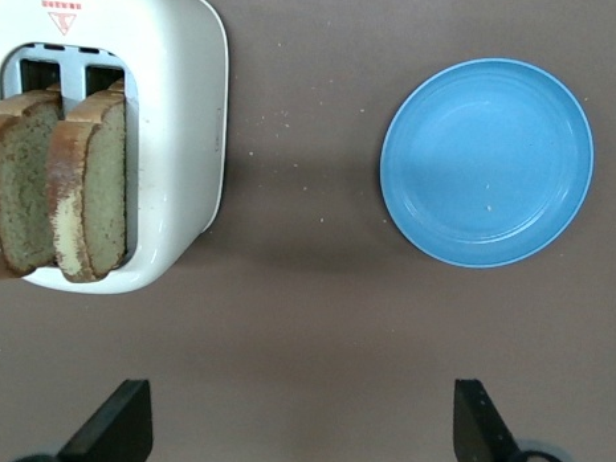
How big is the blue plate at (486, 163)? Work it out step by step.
True size ≈ 19.9 cm
Edges: (380, 162), (592, 162)
Size in the image = 592 - 380 = 212 px
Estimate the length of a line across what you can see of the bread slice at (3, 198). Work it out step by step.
True size ≈ 10.3 cm
Edges: (0, 277), (9, 98)
Size in the image = sqrt((9 - 0)^2 + (277 - 98)^2) = 179 px
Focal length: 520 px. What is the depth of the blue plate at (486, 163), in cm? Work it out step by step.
Depth = focal length * true size / size in the image = 520 * 19.9 / 212 = 48.8 cm
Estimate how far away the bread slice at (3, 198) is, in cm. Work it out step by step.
Depth = focal length * true size / size in the image = 520 * 10.3 / 179 = 29.9 cm
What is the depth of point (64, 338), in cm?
54.8
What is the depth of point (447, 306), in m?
0.54
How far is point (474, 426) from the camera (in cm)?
12.4
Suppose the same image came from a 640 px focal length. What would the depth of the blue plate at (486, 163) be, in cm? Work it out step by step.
Depth = focal length * true size / size in the image = 640 * 19.9 / 212 = 60.1 cm
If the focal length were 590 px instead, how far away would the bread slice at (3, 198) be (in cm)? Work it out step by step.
Depth = focal length * true size / size in the image = 590 * 10.3 / 179 = 33.9 cm
